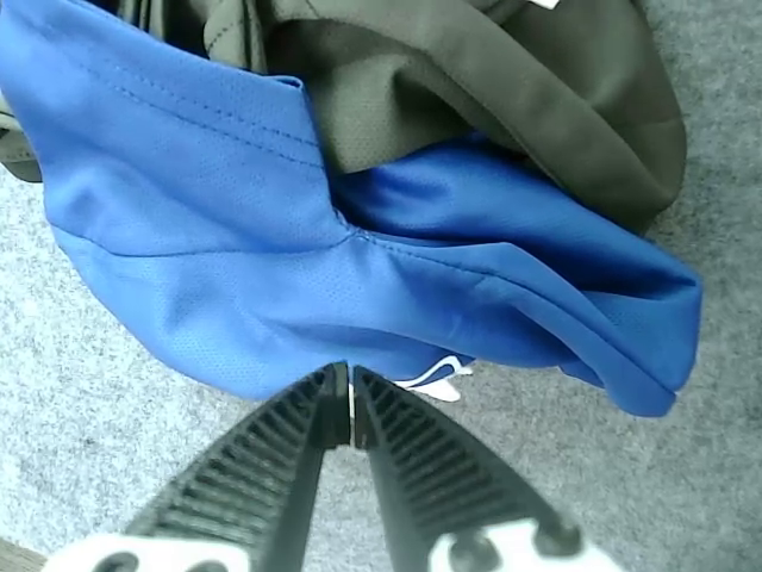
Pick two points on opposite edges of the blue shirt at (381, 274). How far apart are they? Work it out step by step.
Real size: about 22.7 cm
Edges: (37, 155), (685, 380)
Size in pixels = sqrt((685 - 37)^2 + (380 - 155)^2) = 686 px
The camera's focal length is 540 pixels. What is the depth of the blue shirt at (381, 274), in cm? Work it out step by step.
Distance from the camera = focal length * real size / size in pixels = 540 * 22.7 / 686 = 17.9 cm
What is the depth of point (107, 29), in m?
0.130
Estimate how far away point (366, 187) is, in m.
0.164
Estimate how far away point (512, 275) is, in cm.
15.5
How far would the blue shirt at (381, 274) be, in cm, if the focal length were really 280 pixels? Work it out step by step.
Distance from the camera = focal length * real size / size in pixels = 280 * 22.7 / 686 = 9.3 cm
